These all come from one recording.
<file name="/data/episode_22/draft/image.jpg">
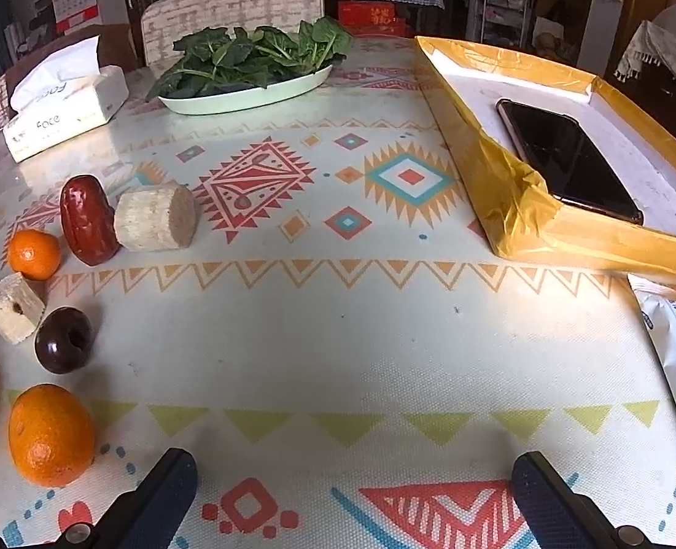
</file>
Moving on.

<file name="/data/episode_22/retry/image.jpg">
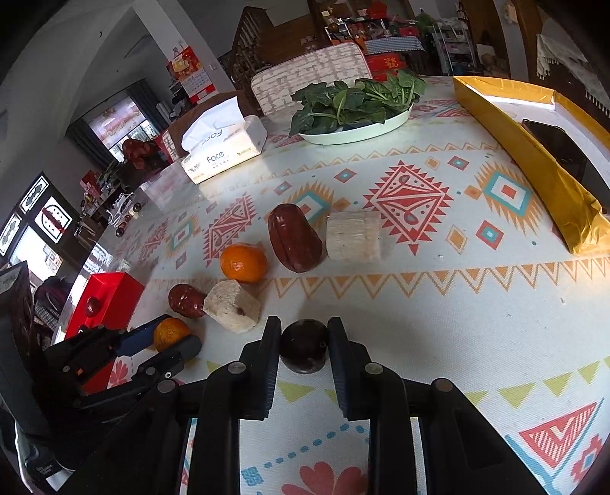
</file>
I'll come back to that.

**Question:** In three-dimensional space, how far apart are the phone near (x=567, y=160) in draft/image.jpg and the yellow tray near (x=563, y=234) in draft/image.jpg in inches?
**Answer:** 4.6

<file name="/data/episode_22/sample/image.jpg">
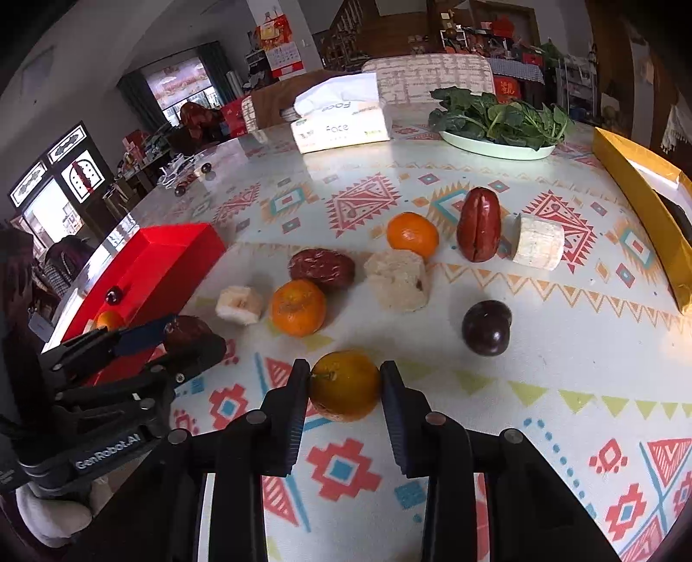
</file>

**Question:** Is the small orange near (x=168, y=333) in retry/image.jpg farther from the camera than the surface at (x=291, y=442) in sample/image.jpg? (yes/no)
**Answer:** Yes.

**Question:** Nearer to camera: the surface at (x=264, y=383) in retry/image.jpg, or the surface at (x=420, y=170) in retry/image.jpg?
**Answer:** surface at (x=264, y=383) in retry/image.jpg

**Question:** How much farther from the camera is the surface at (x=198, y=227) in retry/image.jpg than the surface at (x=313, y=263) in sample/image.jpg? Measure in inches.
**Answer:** 4.6

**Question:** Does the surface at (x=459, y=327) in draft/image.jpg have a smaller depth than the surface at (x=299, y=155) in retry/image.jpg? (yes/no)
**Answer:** Yes.

